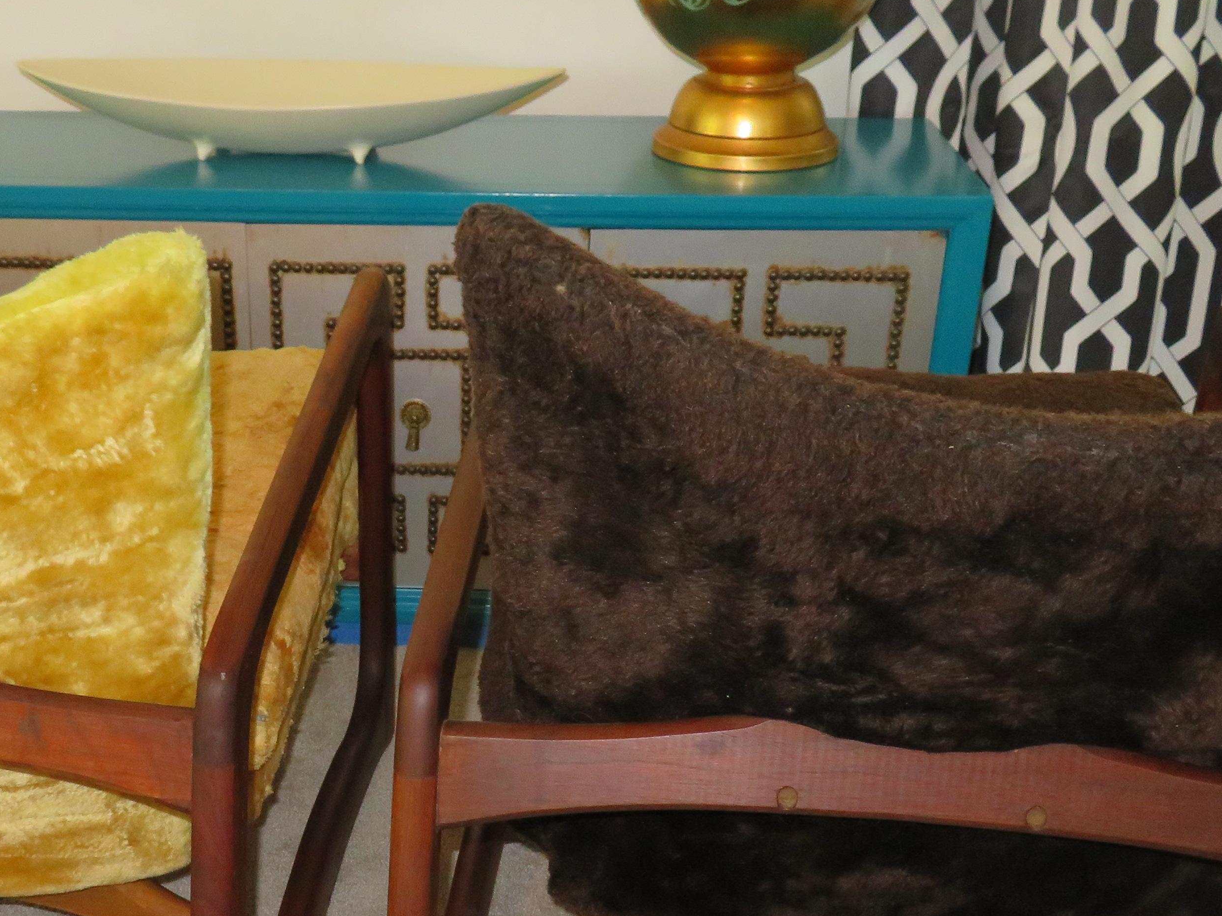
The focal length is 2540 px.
Estimate the camera's range to the walnut chair frame @ (976, 794). -> 5.7 feet.
Okay, and how long is the white ceramic bowl? -> 1.8 feet.
Let me check the distance from the white ceramic bowl @ (287, 98) to the teal painted credenza @ (407, 205). -> 0.8 feet.
